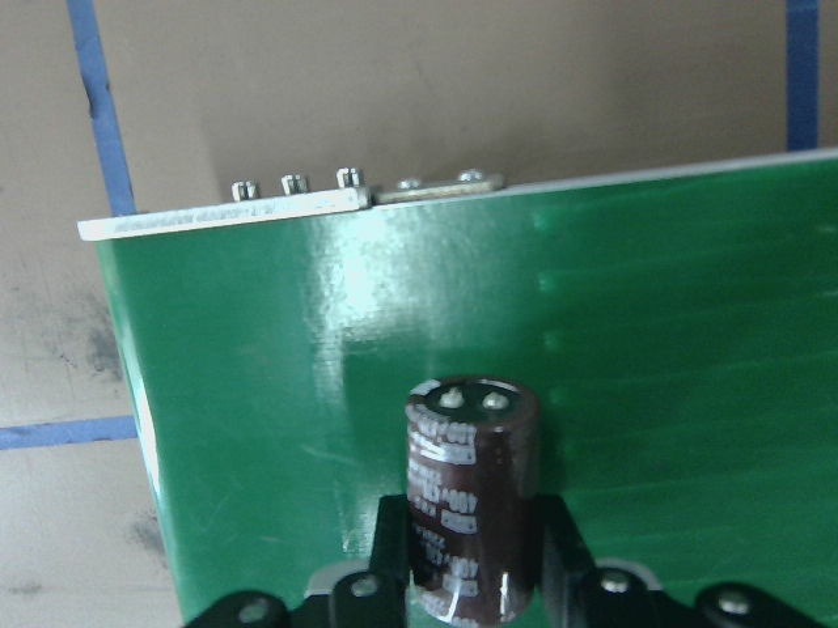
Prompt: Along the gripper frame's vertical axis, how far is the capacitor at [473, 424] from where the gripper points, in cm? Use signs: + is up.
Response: +3.7

